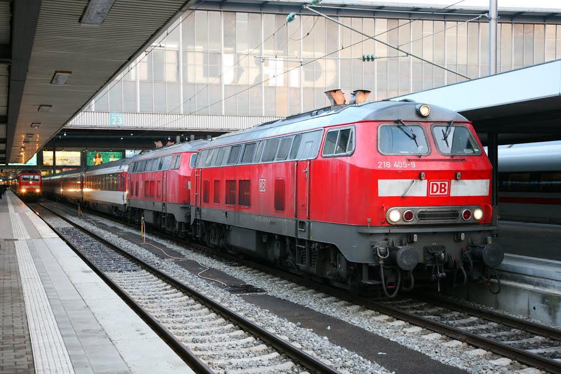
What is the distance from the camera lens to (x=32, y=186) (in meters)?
58.8

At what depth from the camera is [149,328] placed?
8.16 meters

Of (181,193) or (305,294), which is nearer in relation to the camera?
(305,294)

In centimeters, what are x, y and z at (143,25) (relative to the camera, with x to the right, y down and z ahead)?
(-236, -278, 988)

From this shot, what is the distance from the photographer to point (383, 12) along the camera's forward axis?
5006cm

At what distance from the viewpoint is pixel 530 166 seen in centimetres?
2447

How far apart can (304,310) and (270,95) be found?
40208 mm

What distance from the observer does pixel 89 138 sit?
54656mm

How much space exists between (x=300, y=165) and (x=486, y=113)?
4.89 m

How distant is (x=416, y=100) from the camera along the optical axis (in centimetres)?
1468

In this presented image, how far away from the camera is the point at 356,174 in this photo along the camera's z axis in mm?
9867

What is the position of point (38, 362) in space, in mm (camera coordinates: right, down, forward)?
(-2717, 1969, 6461)

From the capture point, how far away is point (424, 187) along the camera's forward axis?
9945 mm

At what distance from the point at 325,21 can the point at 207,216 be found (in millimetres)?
35643

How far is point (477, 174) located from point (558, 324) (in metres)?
2.85

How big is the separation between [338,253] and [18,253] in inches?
431

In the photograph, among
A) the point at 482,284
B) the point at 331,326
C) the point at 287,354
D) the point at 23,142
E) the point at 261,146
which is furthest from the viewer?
the point at 23,142

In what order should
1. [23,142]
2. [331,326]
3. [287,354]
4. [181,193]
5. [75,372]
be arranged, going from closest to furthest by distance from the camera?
[75,372] → [287,354] → [331,326] → [181,193] → [23,142]

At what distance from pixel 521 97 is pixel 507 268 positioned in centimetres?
333

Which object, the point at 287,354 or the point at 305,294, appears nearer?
the point at 287,354

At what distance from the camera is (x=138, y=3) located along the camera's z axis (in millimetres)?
8688

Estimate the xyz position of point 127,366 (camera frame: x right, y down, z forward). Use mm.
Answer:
(-1713, 2011, 6457)

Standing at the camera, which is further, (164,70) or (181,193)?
(164,70)
